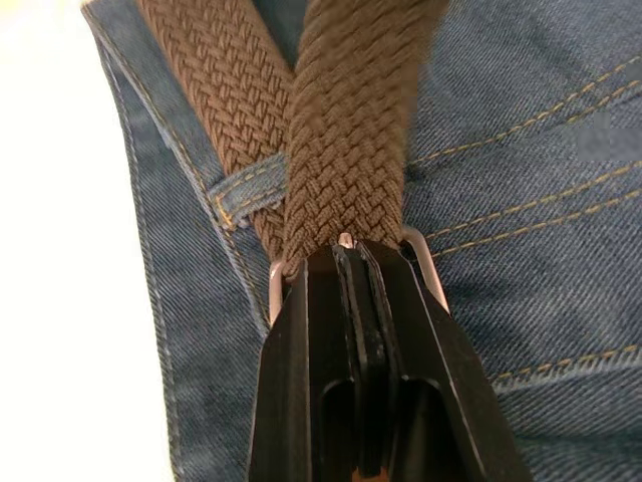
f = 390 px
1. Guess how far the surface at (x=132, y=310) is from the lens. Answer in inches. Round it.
5
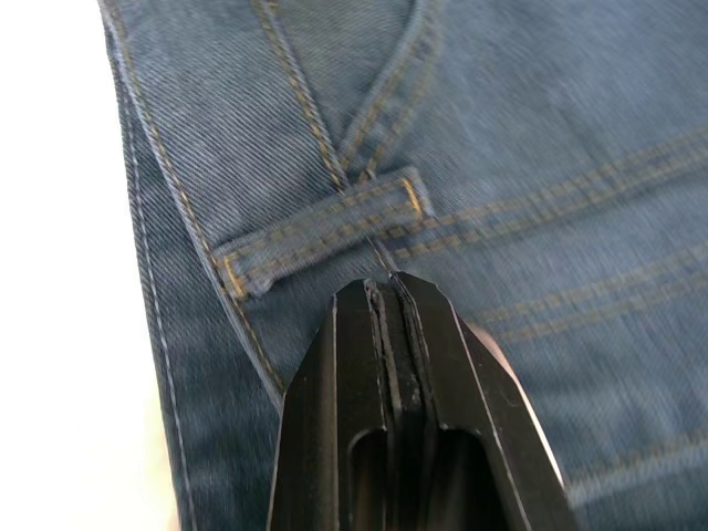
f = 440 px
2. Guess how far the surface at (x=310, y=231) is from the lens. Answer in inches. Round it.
4
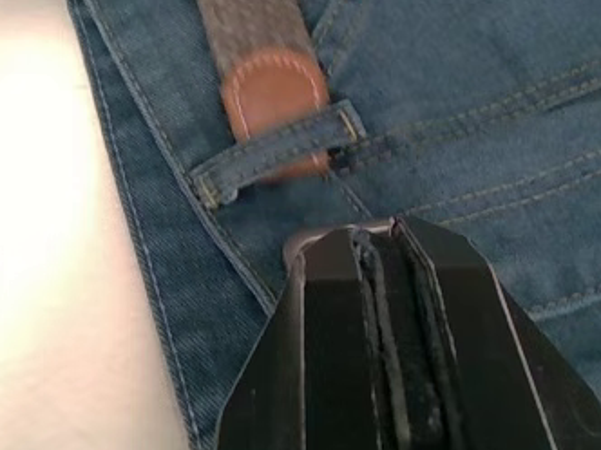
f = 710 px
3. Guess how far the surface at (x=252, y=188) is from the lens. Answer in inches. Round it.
8
